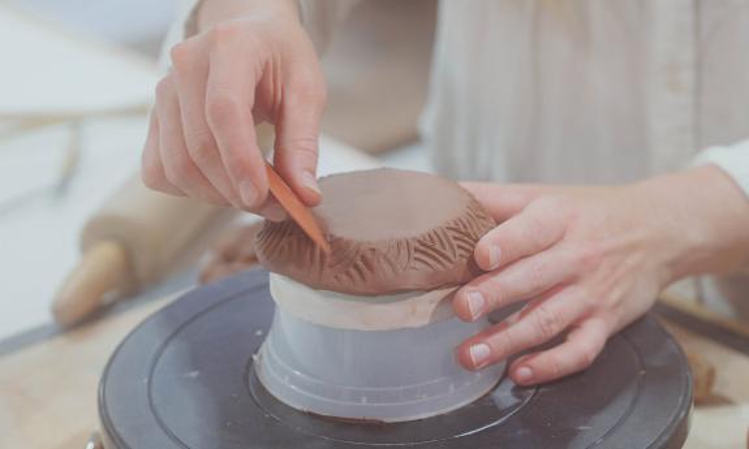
Work out how long the clay disc is. -> 4.5 inches
In the real world, how long is the white cylindrical mold? -> 4.8 inches
